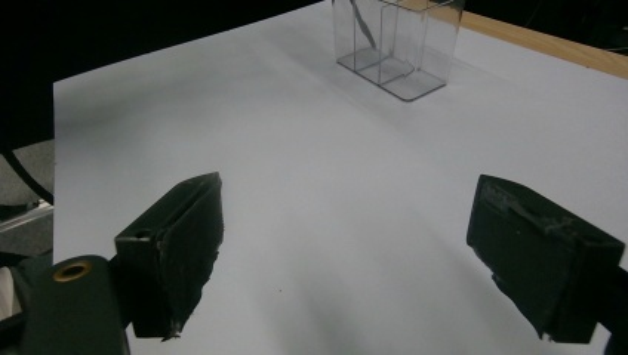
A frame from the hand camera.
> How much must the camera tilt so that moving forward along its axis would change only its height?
approximately 45 deg
